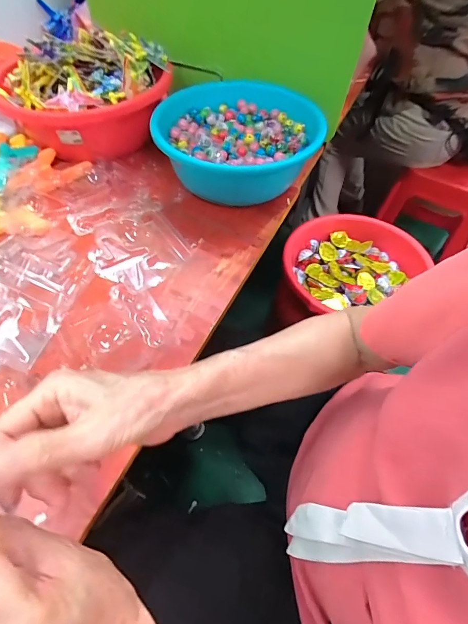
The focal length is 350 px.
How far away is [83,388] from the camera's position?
0.754 feet

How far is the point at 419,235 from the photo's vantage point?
1523 mm

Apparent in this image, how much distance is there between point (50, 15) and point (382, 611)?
1.479m

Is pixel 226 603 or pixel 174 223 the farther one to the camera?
pixel 174 223

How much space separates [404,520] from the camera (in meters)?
0.235

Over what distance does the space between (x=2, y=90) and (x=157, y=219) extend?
36.0cm

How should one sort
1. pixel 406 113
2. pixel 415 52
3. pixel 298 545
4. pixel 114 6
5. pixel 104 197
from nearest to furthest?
pixel 298 545 → pixel 104 197 → pixel 114 6 → pixel 415 52 → pixel 406 113

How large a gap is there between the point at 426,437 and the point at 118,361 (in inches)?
12.50

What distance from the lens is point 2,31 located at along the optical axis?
1.014 metres

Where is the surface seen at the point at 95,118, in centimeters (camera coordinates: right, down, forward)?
(-22.6, -31.7, 54.9)

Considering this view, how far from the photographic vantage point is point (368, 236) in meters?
0.861

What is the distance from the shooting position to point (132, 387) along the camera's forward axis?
0.771 ft

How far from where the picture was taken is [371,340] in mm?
333

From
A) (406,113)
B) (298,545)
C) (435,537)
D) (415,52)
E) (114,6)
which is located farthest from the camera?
(406,113)

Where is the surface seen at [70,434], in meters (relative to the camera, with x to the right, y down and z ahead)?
(-0.097, 0.072, 0.206)

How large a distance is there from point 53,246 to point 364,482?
0.503 meters

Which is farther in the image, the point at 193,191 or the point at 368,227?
the point at 368,227

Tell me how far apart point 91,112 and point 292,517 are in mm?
633

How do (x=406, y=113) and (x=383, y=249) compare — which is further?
(x=406, y=113)

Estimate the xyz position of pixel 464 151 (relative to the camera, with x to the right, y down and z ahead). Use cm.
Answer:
(65.7, -46.0, 99.3)

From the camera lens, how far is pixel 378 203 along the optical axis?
1.597m

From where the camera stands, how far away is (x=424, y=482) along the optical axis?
0.245 meters

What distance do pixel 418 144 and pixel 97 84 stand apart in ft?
2.813
